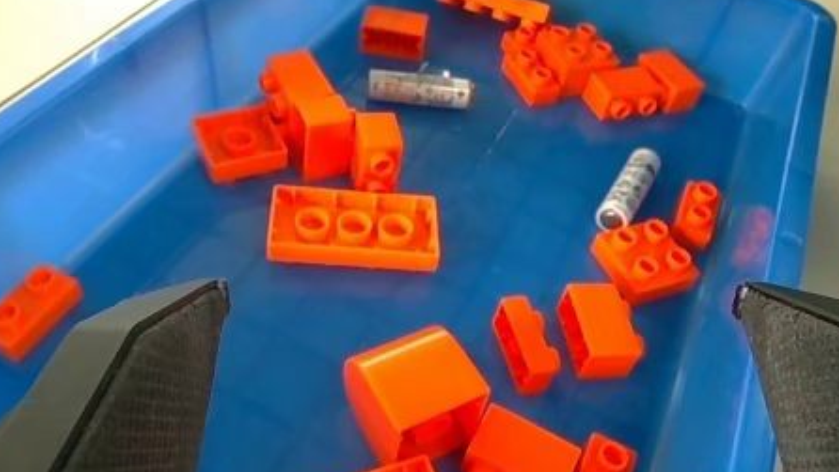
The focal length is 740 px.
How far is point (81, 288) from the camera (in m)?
0.236
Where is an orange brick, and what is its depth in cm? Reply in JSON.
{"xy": [418, 392], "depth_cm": 20.2}
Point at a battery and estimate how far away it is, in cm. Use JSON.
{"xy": [439, 91], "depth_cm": 31.6}
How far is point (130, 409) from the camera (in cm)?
7.0
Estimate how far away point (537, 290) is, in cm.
26.8
